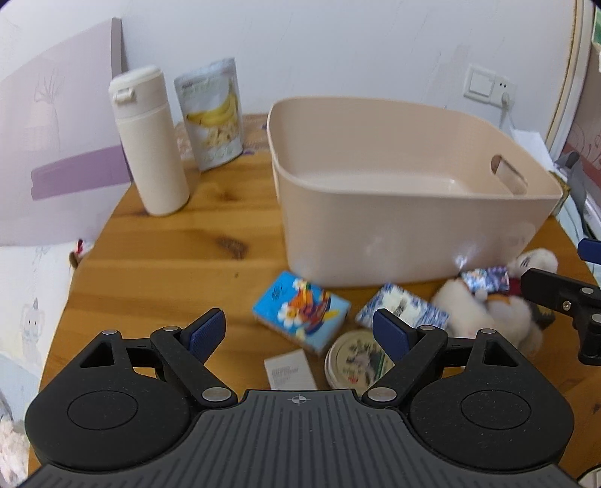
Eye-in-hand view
lens-to-banana snack bag near (212, 116) distance: 0.350 metres.
measured depth of the beige plastic bin near (413, 225): 0.175 metres.
the white card near (289, 370)–the wooden table near (169, 270) distance: 0.158 metres.
